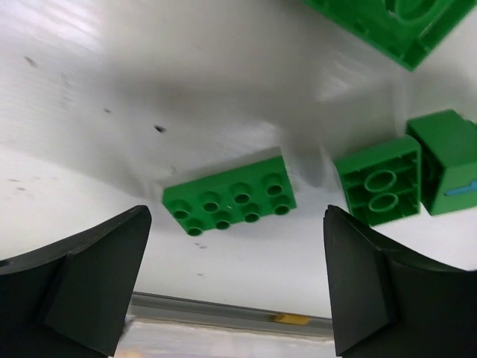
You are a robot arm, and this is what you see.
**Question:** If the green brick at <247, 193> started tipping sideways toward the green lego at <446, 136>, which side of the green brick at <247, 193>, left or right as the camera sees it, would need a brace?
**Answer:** right

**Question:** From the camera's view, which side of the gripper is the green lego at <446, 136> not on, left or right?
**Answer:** left

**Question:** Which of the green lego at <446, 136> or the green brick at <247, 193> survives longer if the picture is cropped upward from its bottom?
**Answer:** the green lego

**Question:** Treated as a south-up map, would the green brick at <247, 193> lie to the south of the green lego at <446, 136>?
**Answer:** no

